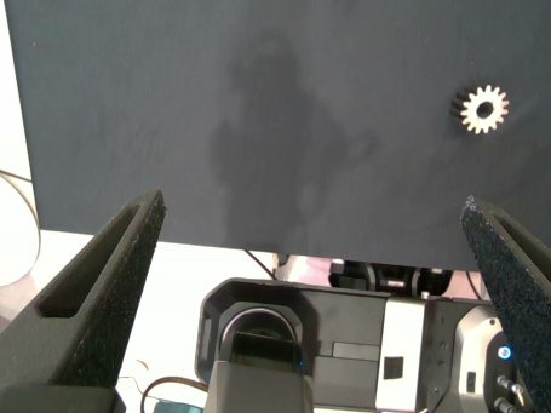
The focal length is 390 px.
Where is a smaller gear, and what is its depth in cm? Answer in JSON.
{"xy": [481, 103], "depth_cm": 34.5}
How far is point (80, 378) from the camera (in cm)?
7.1
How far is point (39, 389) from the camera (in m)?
0.061
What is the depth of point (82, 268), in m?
0.088
